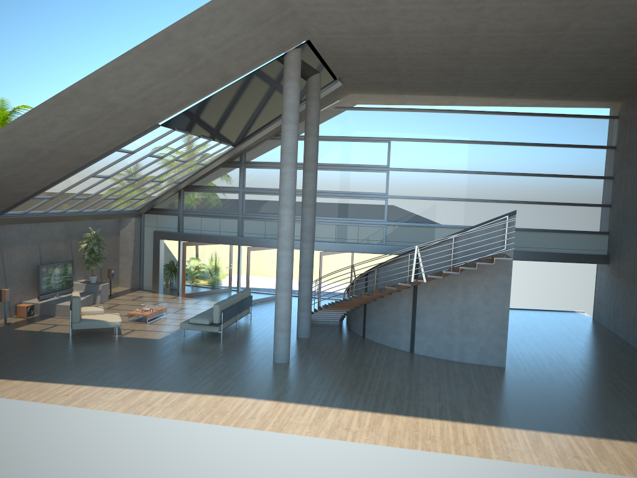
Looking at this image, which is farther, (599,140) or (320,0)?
(599,140)

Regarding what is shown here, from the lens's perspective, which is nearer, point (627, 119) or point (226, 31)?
point (226, 31)

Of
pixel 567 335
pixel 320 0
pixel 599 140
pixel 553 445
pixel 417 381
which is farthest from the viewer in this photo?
pixel 599 140

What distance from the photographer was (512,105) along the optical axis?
18.7 m

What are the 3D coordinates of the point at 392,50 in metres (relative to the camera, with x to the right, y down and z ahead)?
(1.67, -4.26, 12.49)

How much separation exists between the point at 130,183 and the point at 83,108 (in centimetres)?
615

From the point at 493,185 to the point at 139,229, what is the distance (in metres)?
12.7

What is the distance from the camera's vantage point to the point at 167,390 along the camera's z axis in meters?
10.4

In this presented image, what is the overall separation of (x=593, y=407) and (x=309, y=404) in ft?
17.7

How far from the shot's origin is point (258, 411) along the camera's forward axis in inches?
376

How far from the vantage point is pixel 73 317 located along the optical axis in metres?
13.6

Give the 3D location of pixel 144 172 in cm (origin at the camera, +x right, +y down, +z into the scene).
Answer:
(-493, -189, 1558)

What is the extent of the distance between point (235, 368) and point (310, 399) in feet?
7.74

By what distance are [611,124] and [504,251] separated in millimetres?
9291

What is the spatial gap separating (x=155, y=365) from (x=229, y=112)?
6381 mm

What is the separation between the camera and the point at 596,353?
47.2 ft

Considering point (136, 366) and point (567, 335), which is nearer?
point (136, 366)

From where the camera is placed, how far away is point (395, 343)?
14.0 meters

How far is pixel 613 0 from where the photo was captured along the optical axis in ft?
29.4

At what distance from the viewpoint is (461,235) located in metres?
11.6

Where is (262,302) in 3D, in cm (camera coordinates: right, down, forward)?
(-196, 222, 1923)

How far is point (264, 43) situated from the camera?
35.9ft

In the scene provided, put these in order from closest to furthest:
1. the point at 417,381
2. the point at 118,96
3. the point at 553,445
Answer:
the point at 553,445 < the point at 118,96 < the point at 417,381
